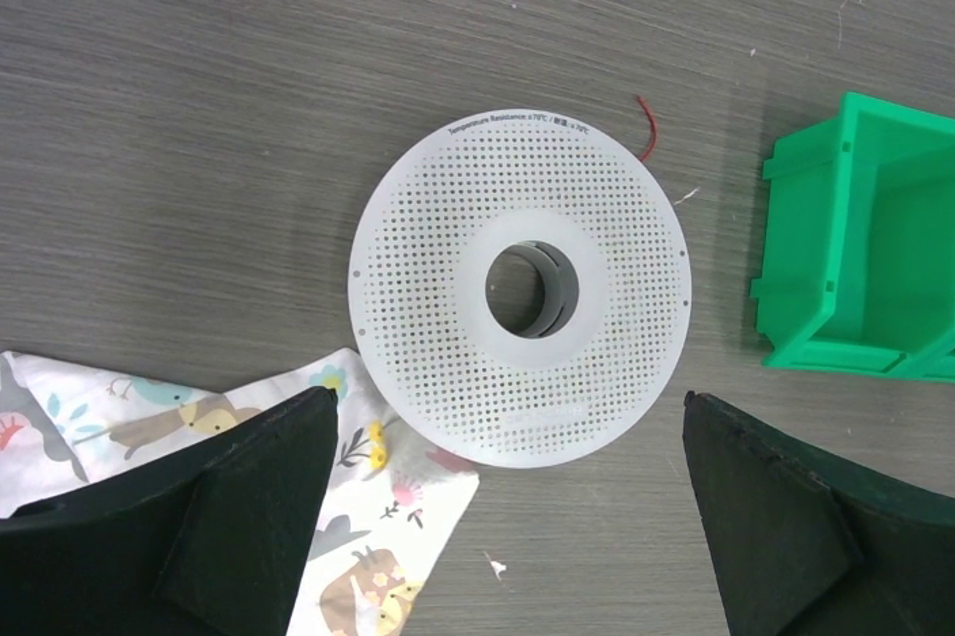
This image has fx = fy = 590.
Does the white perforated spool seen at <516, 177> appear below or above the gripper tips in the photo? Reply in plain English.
The white perforated spool seen at <516, 177> appears above the gripper tips in the photo.
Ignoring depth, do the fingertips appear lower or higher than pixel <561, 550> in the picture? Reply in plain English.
The fingertips are higher in the picture.
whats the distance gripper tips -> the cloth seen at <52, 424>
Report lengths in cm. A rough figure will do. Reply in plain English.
Measured at the fingertips, my distance to the cloth seen at <52, 424> is 30 centimeters.
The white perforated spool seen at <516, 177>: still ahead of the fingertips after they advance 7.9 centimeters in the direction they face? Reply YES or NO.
YES
